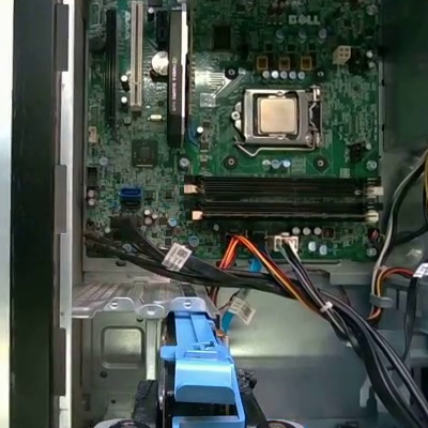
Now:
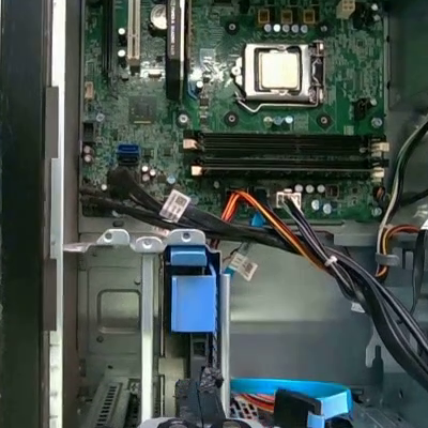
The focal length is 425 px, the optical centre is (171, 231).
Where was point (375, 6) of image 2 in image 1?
[369, 53]
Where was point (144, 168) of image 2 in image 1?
[147, 211]
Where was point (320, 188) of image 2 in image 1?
[317, 231]
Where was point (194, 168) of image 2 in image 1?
[194, 213]
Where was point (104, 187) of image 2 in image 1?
[107, 230]
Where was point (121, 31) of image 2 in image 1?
[124, 78]
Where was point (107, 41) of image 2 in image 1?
[110, 87]
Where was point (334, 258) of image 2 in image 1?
[329, 304]
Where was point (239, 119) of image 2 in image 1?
[238, 162]
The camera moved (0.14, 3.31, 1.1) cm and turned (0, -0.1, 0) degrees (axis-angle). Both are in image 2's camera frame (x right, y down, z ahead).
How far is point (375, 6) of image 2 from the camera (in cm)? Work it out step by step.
Same point in image 1: (369, 53)
Lens distortion: small
Corrected for the turn = (369, 53) rotated by (0, 0.1, 0) degrees = (370, 53)
Parallax in y = 53 − 6 = 47 px
Pixels from centre = 53 − 231 = -178 px
Depth = (focal length × move down − pixels from centre × move ahead) ÷ parallax = (425 × 3.31 − (-178) × 1.1) ÷ 47 = (1406.75 − (-195.8)) ÷ 47 = 1602.55 ÷ 47 = 34.1 cm
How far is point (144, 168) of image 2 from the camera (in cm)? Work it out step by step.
Same point in image 1: (147, 211)
Lens distortion: small
Corrected for the turn = (147, 211) rotated by (0, 0.1, 0) degrees = (148, 211)
Parallax in y = 211 − 168 = 43 px
Pixels from centre = 211 − 231 = -20 px
Depth = (focal length × move down − pixels from centre × move ahead) ÷ parallax = (425 × 3.31 − (-20) × 1.1) ÷ 43 = (1406.75 − (-22)) ÷ 43 = 1428.75 ÷ 43 = 33.2 cm
